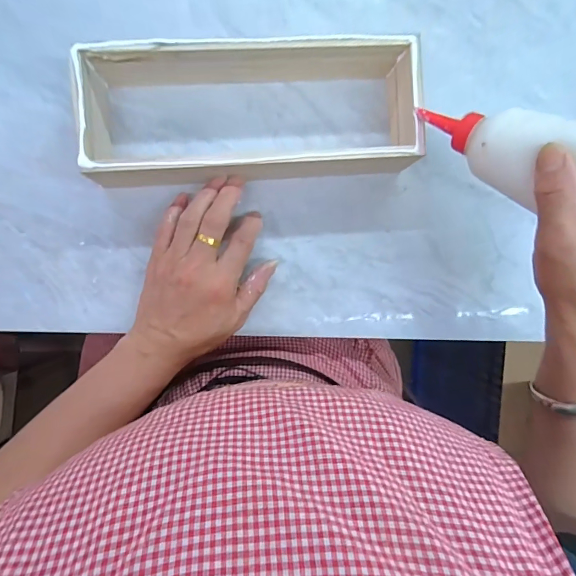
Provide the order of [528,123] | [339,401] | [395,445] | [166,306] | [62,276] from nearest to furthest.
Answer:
[395,445], [339,401], [528,123], [166,306], [62,276]

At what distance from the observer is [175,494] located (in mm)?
160

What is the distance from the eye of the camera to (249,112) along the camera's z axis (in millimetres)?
366

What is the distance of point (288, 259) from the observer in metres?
0.375

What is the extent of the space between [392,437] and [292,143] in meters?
0.282

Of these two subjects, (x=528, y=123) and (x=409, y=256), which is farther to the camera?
(x=409, y=256)

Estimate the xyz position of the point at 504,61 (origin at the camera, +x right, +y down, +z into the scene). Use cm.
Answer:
(21.9, -22.8, 39.1)

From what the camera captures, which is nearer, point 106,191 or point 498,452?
point 498,452

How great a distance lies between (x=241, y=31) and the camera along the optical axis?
36.6 cm

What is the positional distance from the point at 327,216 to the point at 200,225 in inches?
5.08

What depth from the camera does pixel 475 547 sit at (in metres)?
0.157

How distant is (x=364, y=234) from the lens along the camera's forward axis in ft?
1.252

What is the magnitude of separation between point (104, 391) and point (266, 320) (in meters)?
0.151

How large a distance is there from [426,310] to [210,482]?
29.2 cm

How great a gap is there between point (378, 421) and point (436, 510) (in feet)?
0.152

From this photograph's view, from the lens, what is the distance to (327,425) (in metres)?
0.197

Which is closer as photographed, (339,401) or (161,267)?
(339,401)

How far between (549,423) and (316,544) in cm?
23.7

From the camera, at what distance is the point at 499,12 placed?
1.275 ft

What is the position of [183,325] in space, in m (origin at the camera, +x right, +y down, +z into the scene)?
(-0.087, 0.031, 0.323)

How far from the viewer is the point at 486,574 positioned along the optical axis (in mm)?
150

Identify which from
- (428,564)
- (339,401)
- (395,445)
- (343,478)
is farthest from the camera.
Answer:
(339,401)

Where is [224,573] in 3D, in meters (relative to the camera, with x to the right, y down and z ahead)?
(-0.023, 0.104, 0.141)
